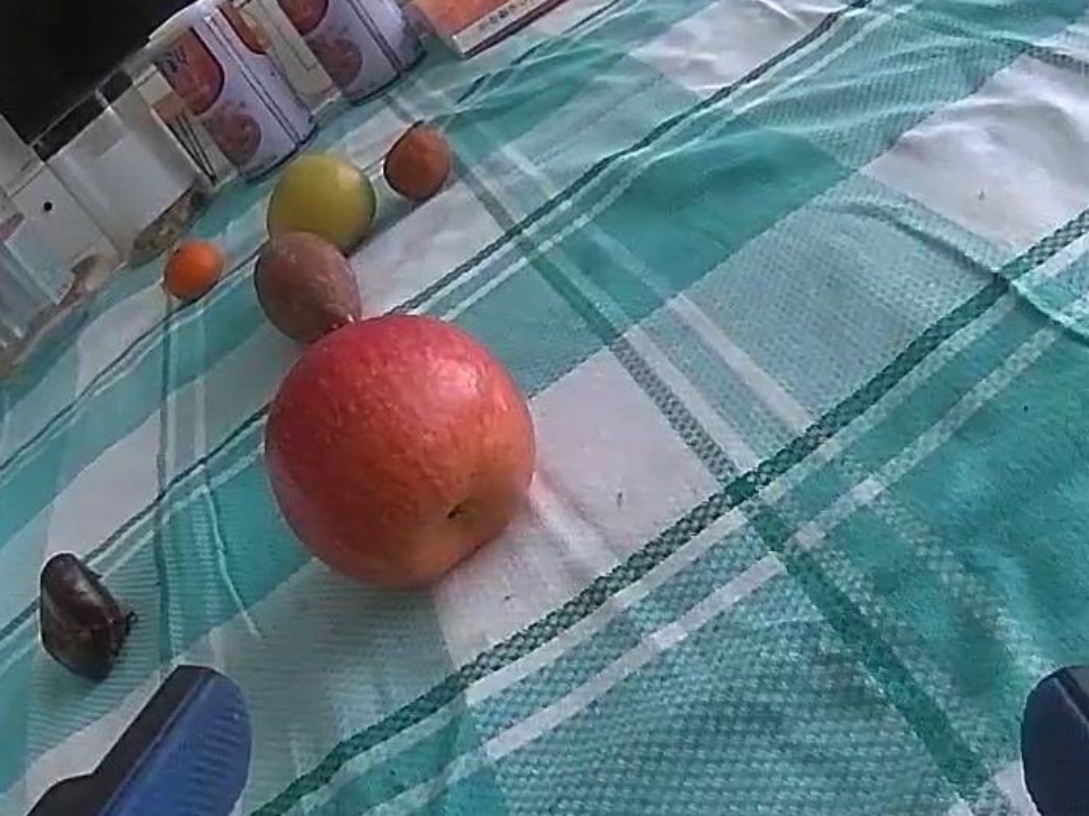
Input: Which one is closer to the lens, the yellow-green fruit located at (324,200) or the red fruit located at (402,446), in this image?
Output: the red fruit
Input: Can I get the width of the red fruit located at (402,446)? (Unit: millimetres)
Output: approx. 65 mm
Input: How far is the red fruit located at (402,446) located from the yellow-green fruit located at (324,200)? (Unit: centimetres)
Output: approx. 23.1 cm
